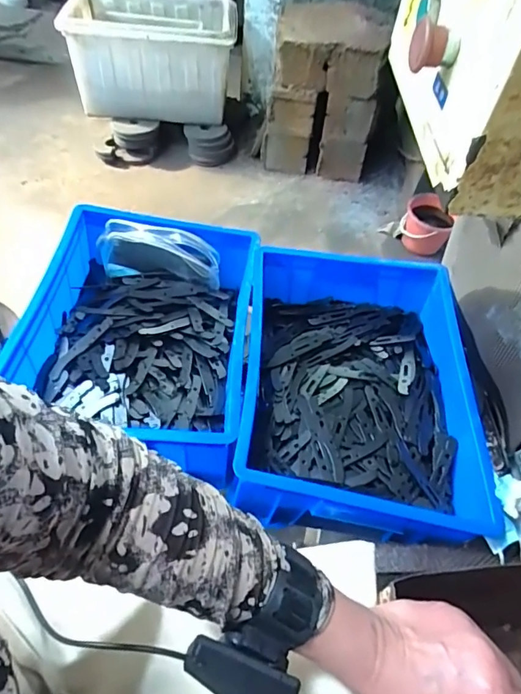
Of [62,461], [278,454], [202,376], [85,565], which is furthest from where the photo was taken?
[202,376]

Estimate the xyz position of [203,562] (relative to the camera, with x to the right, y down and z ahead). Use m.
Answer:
(-0.033, 0.127, 0.276)

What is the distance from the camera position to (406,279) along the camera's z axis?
767 mm

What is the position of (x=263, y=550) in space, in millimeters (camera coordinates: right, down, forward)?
(2, 131, 301)

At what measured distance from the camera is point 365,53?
1902mm

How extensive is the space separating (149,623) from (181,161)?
2.200 meters

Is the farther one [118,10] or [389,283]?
[118,10]

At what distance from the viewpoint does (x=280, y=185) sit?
7.057 feet

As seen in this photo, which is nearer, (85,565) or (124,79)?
(85,565)

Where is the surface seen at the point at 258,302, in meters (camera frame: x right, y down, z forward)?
(-0.002, -0.067, 0.696)

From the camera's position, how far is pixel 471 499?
21.30 inches

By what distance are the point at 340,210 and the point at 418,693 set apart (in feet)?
6.762

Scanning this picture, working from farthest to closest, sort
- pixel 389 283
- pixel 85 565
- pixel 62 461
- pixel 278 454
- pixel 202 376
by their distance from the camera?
1. pixel 389 283
2. pixel 202 376
3. pixel 278 454
4. pixel 85 565
5. pixel 62 461

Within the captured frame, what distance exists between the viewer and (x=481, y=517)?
518 millimetres

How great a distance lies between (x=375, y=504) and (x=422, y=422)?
17.1cm

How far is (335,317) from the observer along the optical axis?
76.3 centimetres

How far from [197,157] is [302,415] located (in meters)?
1.896

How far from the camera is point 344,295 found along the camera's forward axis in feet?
2.628

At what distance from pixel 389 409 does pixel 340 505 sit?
19.7 centimetres

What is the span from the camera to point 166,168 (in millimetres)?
2197

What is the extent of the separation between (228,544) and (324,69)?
6.970ft

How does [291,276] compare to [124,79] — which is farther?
[124,79]

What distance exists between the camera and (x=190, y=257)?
2.513 ft
